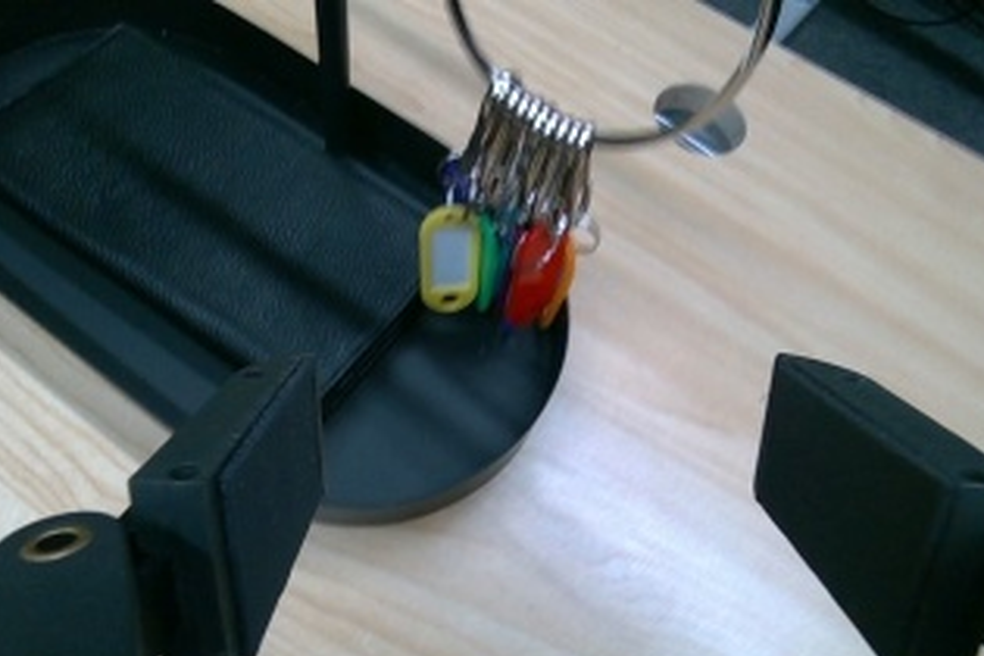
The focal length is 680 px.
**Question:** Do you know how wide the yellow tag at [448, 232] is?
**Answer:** Something like 22 mm.

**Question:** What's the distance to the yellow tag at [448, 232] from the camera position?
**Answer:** 240 mm.

